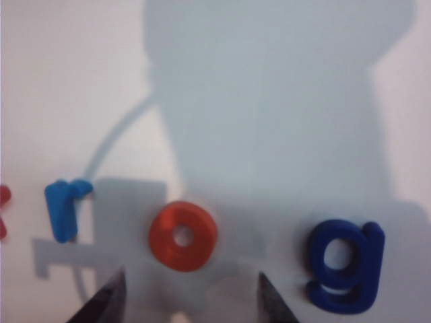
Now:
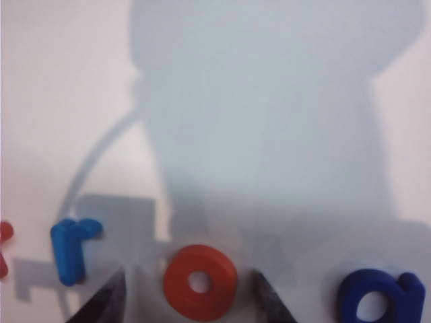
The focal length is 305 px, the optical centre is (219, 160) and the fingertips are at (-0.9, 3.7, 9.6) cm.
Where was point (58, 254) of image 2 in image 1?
[51, 212]
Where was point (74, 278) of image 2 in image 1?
[68, 235]
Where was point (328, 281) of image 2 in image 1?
[298, 232]
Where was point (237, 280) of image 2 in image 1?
[216, 235]
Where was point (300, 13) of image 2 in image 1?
out of view
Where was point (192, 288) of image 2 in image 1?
[176, 241]
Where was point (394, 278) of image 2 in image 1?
[358, 228]
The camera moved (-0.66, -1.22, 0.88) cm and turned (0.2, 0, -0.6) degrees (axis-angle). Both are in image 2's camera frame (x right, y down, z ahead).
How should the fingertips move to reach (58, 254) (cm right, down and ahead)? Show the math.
In image 1: (51, 212)
Lens distortion: small
Without the rotation = (51, 212) rotated by (-0.2, 0, 0.6) degrees = (50, 211)
Disparity in y = 211 - 254 = -43 px
Pixels from centre = 211 - 160 = 51 px
Depth = (focal length * move down - pixels from centre * move ahead) / disparity = (305 * (-1.22) - 51 * 0.88) / (-43) = (-372.1 - 44.88) / (-43) = -416.98 / (-43) = 9.7 cm
Right of the camera = (x - centre x) * depth / focal length = (58 - 219) * 9.7 / 305 = -5.1 cm
Down from the camera = (y - centre y) * depth / focal length = (254 - 160) * 9.7 / 305 = 3.0 cm
Offset = (right, down, depth) - fingertips = (-5.1, 3.0, 9.7) - (-0.9, 3.7, 9.6) = (-4.2, -0.7, 0.1) cm
Would closing now pinch that exact spot? maybe
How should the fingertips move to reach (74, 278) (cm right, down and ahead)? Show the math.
In image 1: (68, 235)
Lens distortion: small
Without the rotation = (68, 235) rotated by (-0.2, 0, 0.6) degrees = (67, 235)
Disparity in y = 235 - 278 = -43 px
Pixels from centre = 235 - 160 = 75 px
Depth = (focal length * move down - pixels from centre * move ahead) / disparity = (305 * (-1.22) - 75 * 0.88) / (-43) = (-372.1 - 66) / (-43) = -438.1 / (-43) = 10.2 cm
Right of the camera = (x - centre x) * depth / focal length = (74 - 219) * 10.2 / 305 = -4.8 cm
Down from the camera = (y - centre y) * depth / focal length = (278 - 160) * 10.2 / 305 = 3.9 cm
Offset = (right, down, depth) - fingertips = (-4.8, 3.9, 10.2) - (-0.9, 3.7, 9.6) = (-3.9, 0.2, 0.6) cm
Would closing now pinch that exact spot? maybe
